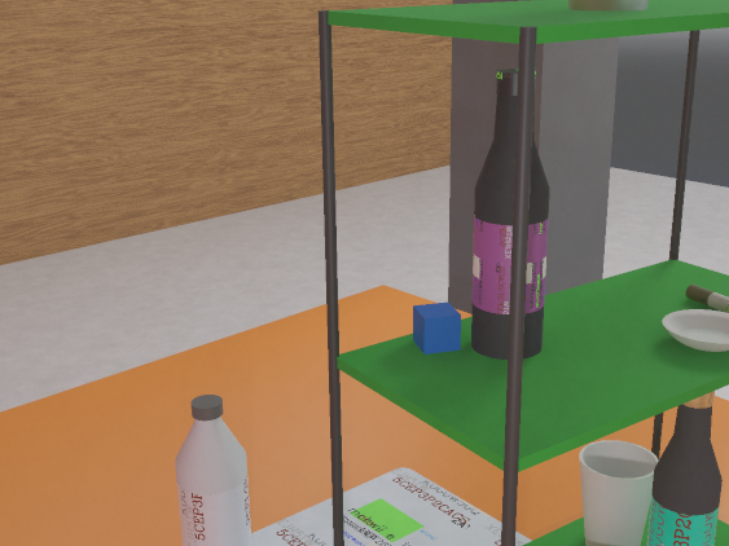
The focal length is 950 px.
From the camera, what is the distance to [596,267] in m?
2.167

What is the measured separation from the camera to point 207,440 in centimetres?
90.4

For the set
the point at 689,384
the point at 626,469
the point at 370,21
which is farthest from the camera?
the point at 626,469

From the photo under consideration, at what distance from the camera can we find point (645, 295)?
919mm

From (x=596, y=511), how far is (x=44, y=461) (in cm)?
68.6

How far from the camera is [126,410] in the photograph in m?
1.338

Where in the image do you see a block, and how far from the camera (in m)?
[437,327], 0.788 m

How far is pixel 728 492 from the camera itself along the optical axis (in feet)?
3.654

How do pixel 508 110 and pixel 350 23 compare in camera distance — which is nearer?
pixel 350 23

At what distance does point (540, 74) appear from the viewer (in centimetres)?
186.9

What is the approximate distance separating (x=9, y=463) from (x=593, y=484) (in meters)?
0.724

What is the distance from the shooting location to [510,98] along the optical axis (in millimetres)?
728

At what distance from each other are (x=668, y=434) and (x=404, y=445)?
35.0cm

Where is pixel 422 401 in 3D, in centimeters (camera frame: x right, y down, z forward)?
(4.4, 9.6, 71.0)

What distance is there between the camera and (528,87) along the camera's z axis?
1.773ft

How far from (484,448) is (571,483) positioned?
0.538 meters

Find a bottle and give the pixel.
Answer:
[500, 234]

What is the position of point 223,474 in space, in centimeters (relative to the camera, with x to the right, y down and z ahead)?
(-13.4, 19.1, 90.3)

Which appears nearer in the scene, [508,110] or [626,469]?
[508,110]
